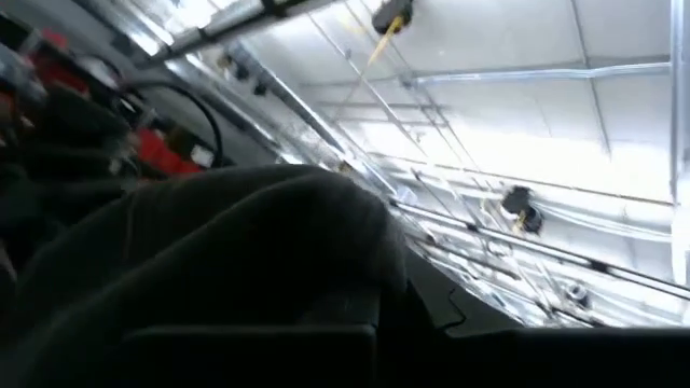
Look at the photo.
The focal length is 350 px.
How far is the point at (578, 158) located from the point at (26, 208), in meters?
3.47 m
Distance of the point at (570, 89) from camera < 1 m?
Nope
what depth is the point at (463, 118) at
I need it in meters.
3.29 m
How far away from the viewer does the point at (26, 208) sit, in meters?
0.21 m
